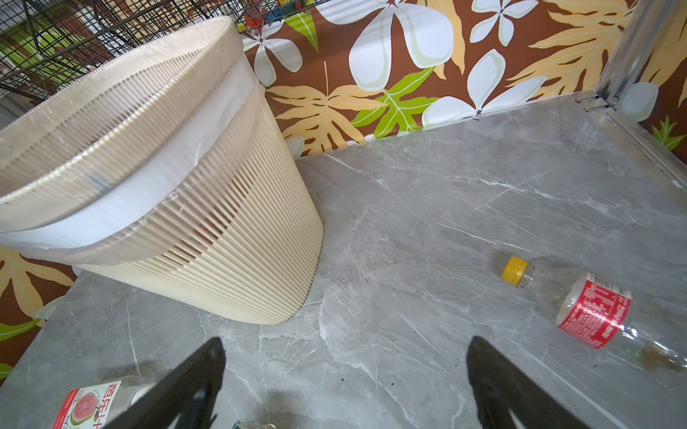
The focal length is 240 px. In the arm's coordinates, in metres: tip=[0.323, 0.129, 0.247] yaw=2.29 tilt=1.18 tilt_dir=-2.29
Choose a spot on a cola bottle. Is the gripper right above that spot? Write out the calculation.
Cola bottle: pixel (591, 316)
Spot straight below the gripper: (408, 403)
Offset right in the picture ~ 0.180 m
Offset up in the picture ~ 0.055 m
Picture right, in the arm's axes = (cos(yaw), sin(yaw)) = (cos(2.29), sin(2.29)) = (-0.659, 0.752)
Picture up, in the arm's axes = (-sin(yaw), cos(yaw)) = (-0.752, -0.659)
Move = offset right * picture right + offset up * picture up = 0.180 * (-0.659, 0.752) + 0.055 * (-0.752, -0.659) = (-0.160, 0.099) m
Target = tip + move = (0.323, 0.129) + (-0.160, 0.099) = (0.163, 0.228) m
Distance to move = sqrt((-0.160)**2 + 0.099**2) = 0.188 m
Lined up (within 0.02 m)? 0.188 >= 0.02, so no
